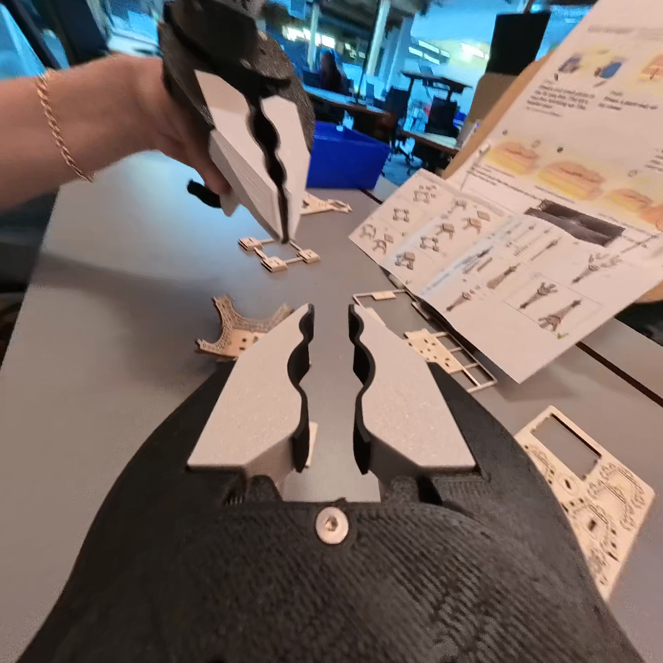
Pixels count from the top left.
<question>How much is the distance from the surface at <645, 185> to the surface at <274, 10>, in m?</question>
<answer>6.913 m</answer>
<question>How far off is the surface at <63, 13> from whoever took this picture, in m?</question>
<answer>2.071 m</answer>
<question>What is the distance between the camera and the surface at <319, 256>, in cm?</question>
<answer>41.6 cm</answer>
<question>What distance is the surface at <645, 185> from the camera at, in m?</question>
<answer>0.304 m</answer>
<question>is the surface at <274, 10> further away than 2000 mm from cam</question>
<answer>yes</answer>
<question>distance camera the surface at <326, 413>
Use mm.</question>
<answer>224 mm</answer>
